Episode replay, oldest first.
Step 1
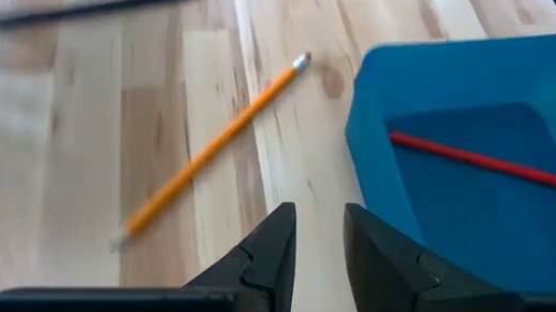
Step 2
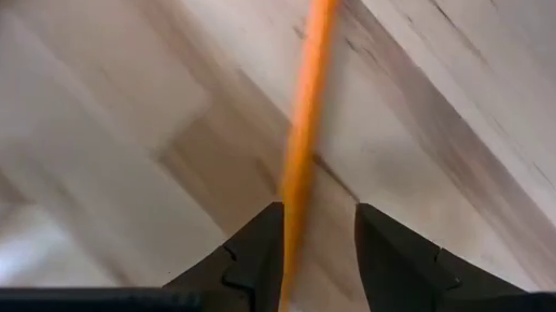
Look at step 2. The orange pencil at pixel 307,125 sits 3.3 cm from the gripper's fingertips.
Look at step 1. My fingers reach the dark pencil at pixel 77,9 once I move 17.7 cm left, 7.4 cm up and 19.2 cm forward.
